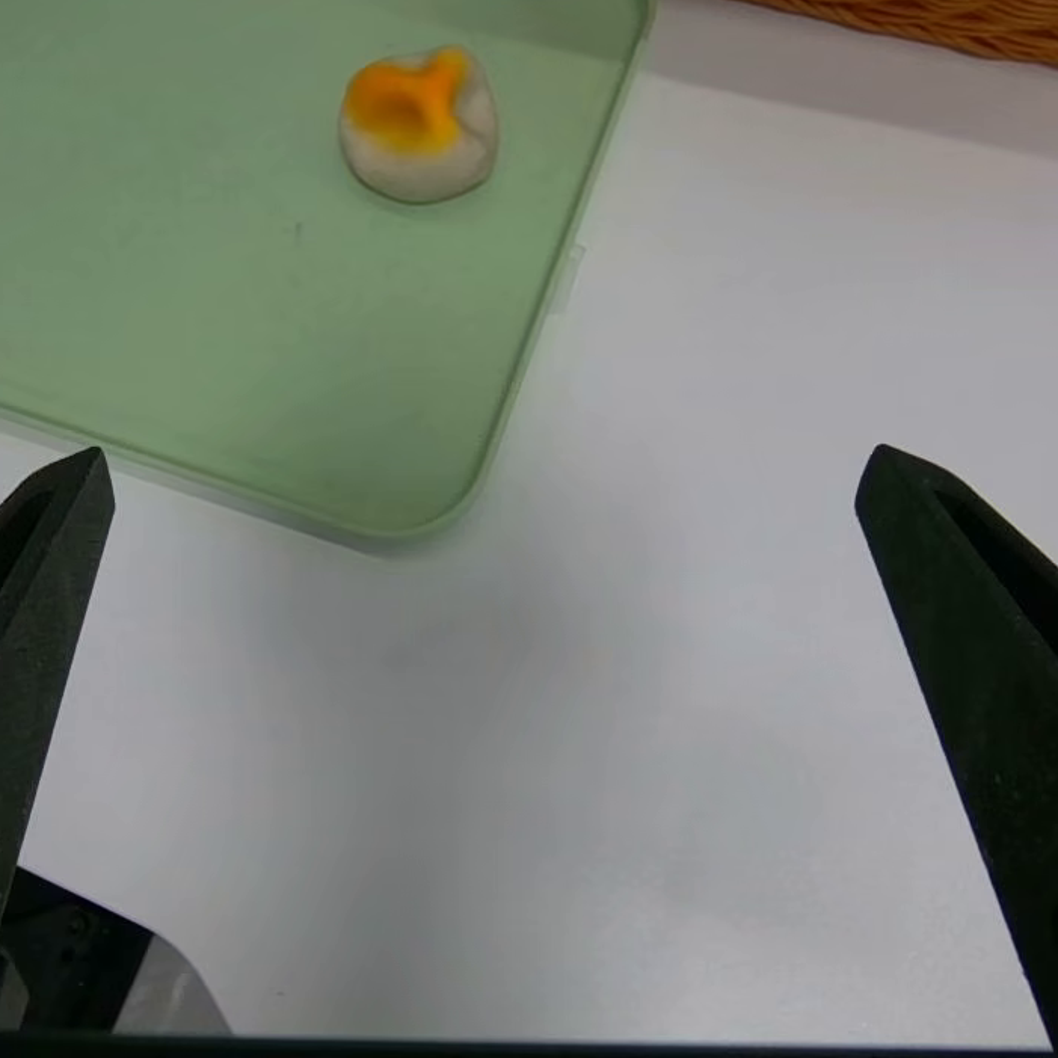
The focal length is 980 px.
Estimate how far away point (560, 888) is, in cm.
30.6
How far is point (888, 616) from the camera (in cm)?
31.7
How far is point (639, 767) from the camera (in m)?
0.314
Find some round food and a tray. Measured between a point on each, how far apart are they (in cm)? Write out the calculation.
Round food: at (420, 109), depth ≈ 35.1 cm
Tray: at (30, 210), depth ≈ 41.4 cm
Offset in the image plane ≈ 16.5 cm
Depth offset = 41.4 − 35.1 = 6.3 cm
Total distance = √(offset in the image plane² + depth offset²) = √(16.5² + 6.3²) = 17.7 cm
